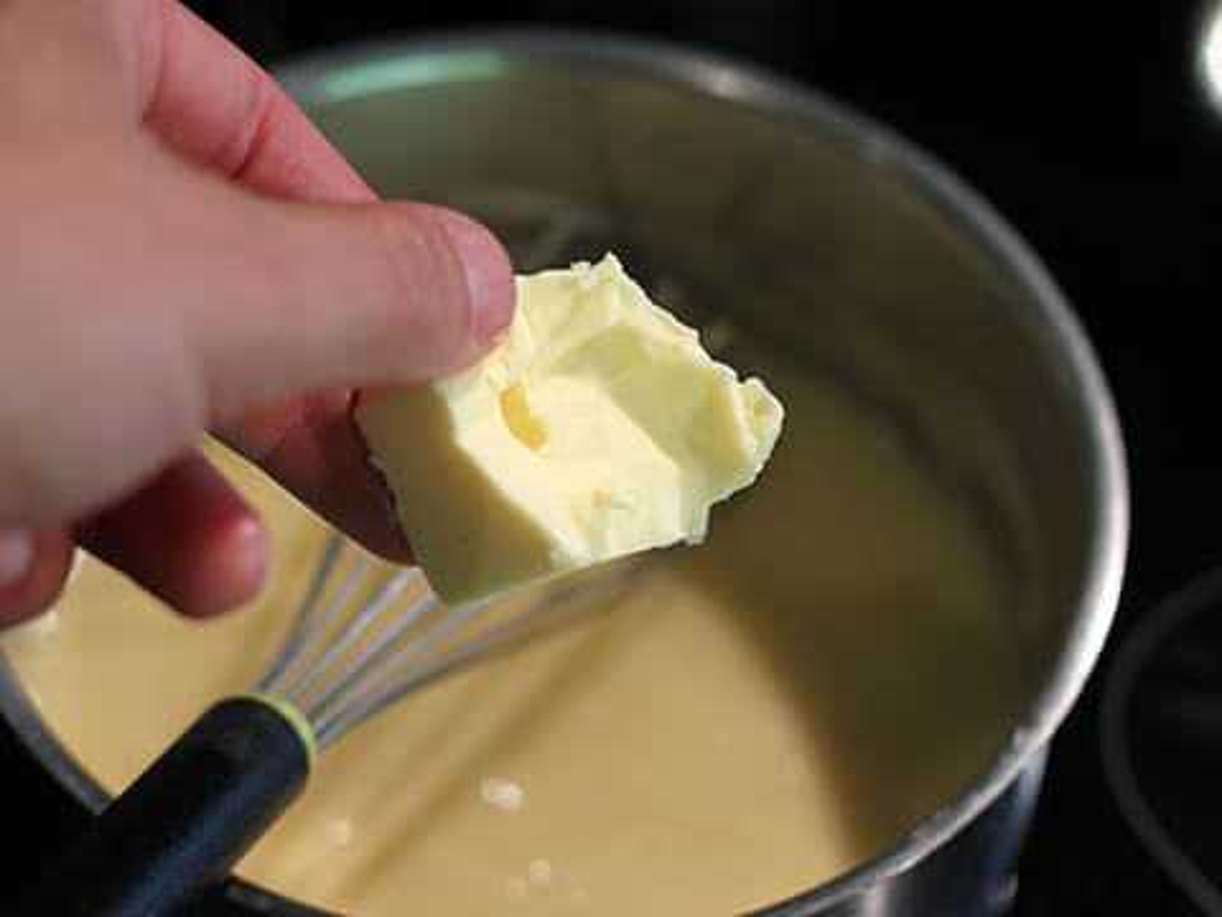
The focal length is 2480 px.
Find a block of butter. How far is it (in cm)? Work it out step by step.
Pixel: (566, 439)
Edges: (398, 500), (759, 383)
Apparent span = sqrt((759 - 398)^2 + (500 - 383)^2) = 379 px
Real span: about 5.3 cm
Depth = focal length * real span / apparent span = 2480 * 5.3 / 379 = 34.7 cm
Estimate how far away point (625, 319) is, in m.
0.349
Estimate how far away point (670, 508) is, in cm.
35.0
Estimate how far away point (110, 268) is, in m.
0.288
